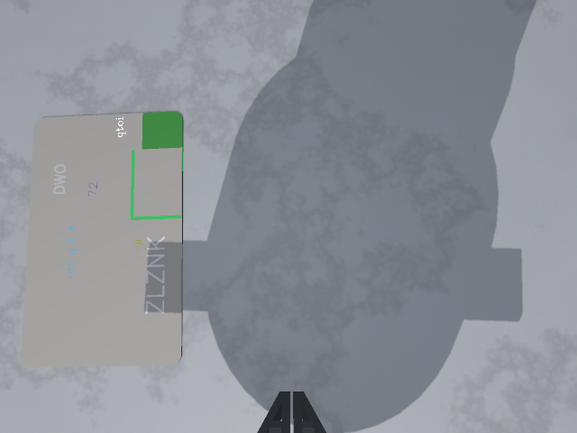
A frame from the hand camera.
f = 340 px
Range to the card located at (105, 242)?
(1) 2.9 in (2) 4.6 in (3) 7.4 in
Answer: 2
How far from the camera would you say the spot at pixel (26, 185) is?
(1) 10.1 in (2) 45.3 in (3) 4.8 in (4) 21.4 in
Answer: 3
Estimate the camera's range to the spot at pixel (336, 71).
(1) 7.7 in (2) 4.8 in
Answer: 2
